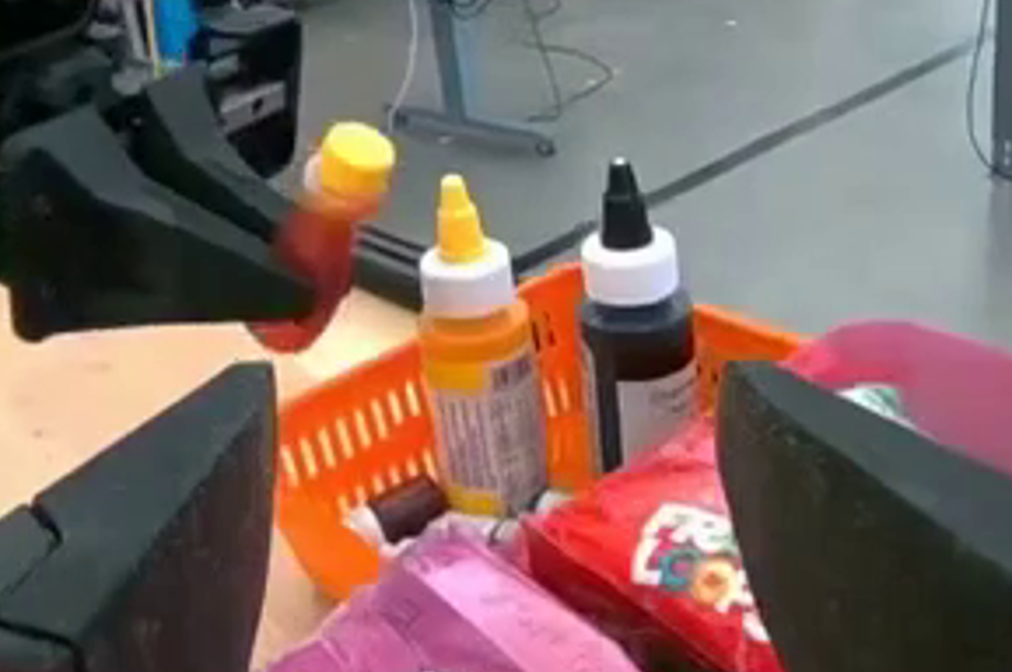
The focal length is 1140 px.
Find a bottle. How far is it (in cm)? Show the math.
Position in the image: (474, 327)
Edge pixels: (453, 175), (500, 515)
Size in the image = sqrt((500 - 453)**2 + (515 - 175)**2) = 343 px
Real size ~ 10.8 cm
Distance = focal length * real size / size in the image = 1140 * 10.8 / 343 = 35.9 cm
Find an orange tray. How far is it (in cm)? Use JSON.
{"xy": [358, 421], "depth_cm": 36.7}
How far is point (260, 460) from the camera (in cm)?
9.4
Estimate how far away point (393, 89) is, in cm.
384.4
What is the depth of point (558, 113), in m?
3.458
